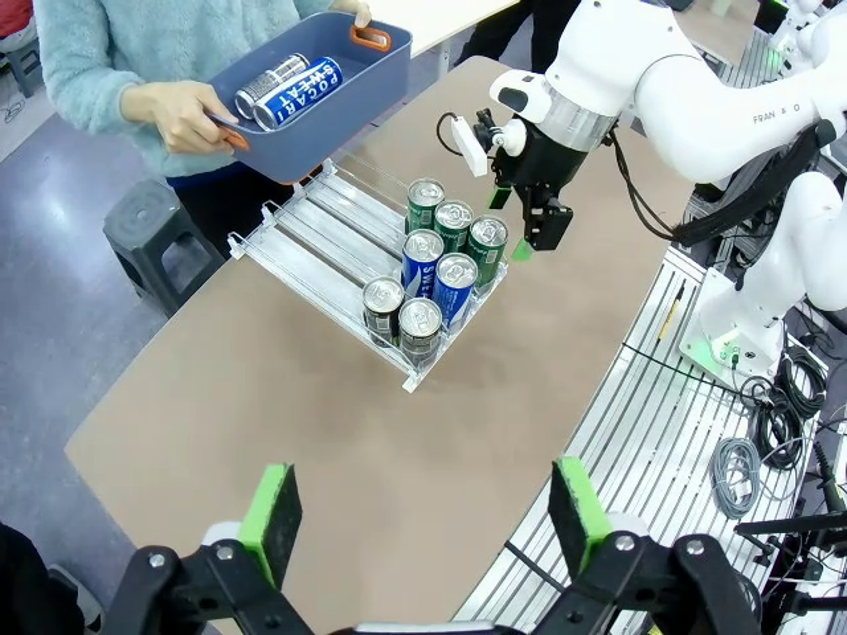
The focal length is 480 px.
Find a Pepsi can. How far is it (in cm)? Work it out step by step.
Position in the image: (425, 245)
Opposite edges: (403, 261), (436, 265)
Size in pixels = sqrt((436 - 403)**2 + (265 - 261)**2) = 33 px
Physical size ~ 4.2 cm
Depth = focal length * physical size / size in pixels = 480 * 4.2 / 33 = 61.1 cm
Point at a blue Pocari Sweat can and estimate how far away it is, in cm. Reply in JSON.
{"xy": [322, 78], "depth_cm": 60.1}
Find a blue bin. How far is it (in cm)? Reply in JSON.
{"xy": [298, 155], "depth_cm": 58.2}
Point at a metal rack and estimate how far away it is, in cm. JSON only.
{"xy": [336, 237], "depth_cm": 76.0}
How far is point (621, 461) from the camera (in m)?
0.76
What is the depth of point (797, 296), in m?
0.65
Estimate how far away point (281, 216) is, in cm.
77.5
